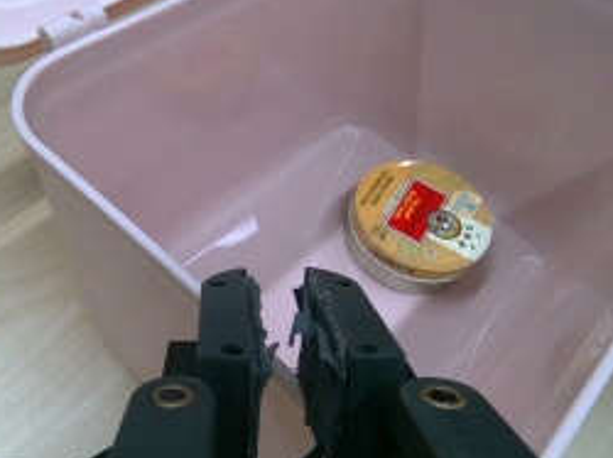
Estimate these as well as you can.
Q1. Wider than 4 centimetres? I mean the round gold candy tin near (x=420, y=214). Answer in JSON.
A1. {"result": true}

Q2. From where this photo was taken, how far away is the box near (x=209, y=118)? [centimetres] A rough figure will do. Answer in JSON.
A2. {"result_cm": 22}

